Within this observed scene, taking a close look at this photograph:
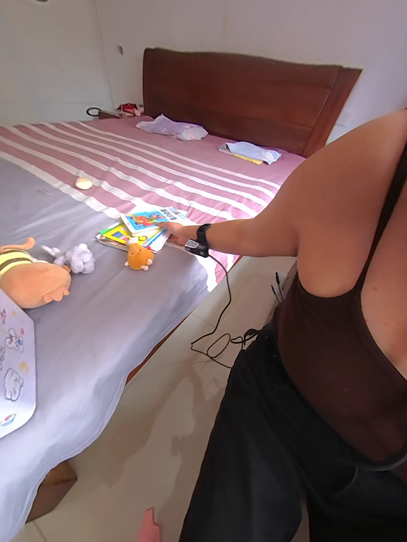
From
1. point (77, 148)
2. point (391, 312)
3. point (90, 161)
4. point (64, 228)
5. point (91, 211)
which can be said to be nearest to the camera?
point (391, 312)

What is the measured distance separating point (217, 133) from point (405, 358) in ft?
7.032

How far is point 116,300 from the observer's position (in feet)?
1.449

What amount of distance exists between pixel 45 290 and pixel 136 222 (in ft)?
1.208

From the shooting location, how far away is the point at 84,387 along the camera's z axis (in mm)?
333

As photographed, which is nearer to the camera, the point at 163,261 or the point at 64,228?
the point at 163,261

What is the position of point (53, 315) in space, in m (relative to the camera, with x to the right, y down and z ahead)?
(-0.323, 0.095, 0.403)

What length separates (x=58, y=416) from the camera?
307mm

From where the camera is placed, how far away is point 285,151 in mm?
1627

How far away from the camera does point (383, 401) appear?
0.176 meters

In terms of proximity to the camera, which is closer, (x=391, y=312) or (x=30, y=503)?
(x=391, y=312)

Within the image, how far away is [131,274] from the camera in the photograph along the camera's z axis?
51.1 cm

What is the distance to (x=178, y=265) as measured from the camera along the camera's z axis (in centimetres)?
56.5

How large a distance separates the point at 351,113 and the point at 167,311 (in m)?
1.998

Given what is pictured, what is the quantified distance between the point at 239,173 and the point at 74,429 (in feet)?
4.541

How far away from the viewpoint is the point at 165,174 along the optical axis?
110.4 centimetres

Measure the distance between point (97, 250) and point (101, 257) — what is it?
0.126ft

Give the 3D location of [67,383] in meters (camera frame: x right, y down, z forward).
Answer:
(-0.238, 0.196, 0.326)

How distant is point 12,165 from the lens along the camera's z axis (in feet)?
3.051

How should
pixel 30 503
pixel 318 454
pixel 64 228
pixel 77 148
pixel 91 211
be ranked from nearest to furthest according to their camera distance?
1. pixel 318 454
2. pixel 30 503
3. pixel 64 228
4. pixel 91 211
5. pixel 77 148

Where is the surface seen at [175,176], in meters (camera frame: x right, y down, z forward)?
(-0.166, -0.552, 1.095)

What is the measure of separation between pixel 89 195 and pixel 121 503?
1335 mm

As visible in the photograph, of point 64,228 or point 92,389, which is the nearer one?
point 92,389
